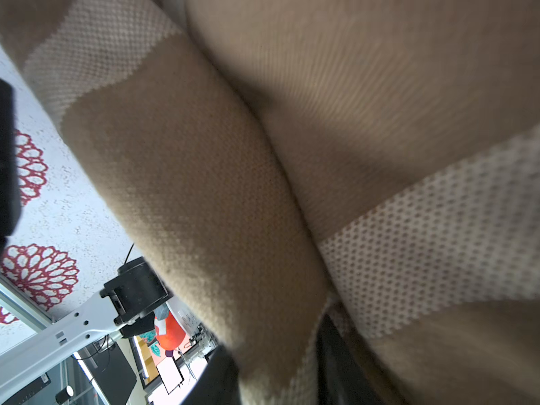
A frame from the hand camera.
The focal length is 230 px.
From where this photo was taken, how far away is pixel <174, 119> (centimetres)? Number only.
7.3

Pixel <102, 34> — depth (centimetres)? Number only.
7.6

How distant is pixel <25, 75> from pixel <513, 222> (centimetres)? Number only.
13.7

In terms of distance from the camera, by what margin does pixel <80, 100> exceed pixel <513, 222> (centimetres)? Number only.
3.0

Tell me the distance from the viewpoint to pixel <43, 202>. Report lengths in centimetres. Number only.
54.8

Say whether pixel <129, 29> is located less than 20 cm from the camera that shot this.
yes

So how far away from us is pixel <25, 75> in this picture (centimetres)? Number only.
7.5

